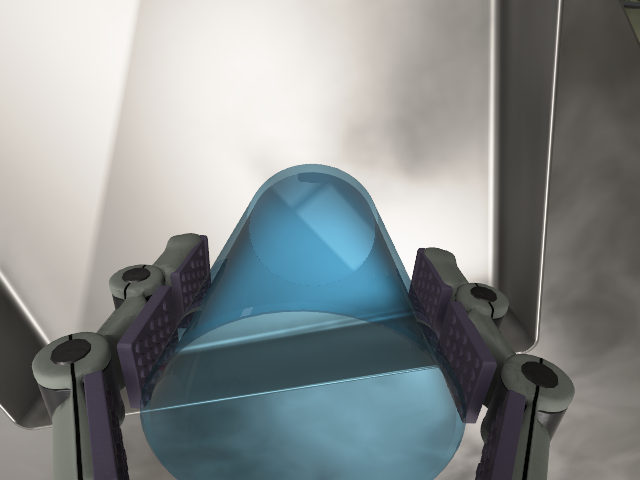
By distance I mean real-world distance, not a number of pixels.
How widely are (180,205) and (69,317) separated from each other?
12.1cm

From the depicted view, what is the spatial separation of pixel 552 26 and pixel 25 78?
0.779 feet

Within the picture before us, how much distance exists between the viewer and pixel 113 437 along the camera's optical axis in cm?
7.1

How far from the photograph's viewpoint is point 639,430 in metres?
0.323

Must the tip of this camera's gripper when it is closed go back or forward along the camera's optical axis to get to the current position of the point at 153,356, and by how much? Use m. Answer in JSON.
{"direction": "back", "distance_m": 0.036}

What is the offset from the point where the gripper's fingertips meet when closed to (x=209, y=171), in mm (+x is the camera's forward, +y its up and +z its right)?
(73, 53, -58)

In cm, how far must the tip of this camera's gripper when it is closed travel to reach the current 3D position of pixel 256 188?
9.6

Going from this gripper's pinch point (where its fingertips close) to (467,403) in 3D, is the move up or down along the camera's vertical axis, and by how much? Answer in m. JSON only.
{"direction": "down", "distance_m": 0.028}

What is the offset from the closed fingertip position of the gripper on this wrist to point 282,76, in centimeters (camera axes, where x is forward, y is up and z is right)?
(5.1, 9.6, -1.6)

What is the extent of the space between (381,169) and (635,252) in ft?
0.573

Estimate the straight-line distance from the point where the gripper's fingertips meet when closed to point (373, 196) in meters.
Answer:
0.097

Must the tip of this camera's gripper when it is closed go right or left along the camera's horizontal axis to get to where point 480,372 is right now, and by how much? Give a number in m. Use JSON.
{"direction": "right", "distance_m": 0.042}

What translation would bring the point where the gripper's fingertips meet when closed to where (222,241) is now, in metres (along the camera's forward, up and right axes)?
(0.094, 0.014, -0.056)

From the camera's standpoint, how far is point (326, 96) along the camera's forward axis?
195 millimetres

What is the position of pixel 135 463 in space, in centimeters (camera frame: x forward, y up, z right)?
(33.9, -19.8, -16.4)

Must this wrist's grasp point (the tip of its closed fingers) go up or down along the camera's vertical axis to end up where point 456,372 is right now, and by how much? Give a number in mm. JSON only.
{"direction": "down", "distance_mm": 22}

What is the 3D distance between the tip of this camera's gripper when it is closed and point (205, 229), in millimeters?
113

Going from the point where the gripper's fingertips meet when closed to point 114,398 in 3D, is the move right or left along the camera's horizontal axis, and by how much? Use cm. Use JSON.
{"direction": "left", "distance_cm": 4.6}

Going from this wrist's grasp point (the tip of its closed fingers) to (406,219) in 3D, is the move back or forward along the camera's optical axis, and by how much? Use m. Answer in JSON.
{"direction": "forward", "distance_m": 0.088}

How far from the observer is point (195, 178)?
214mm
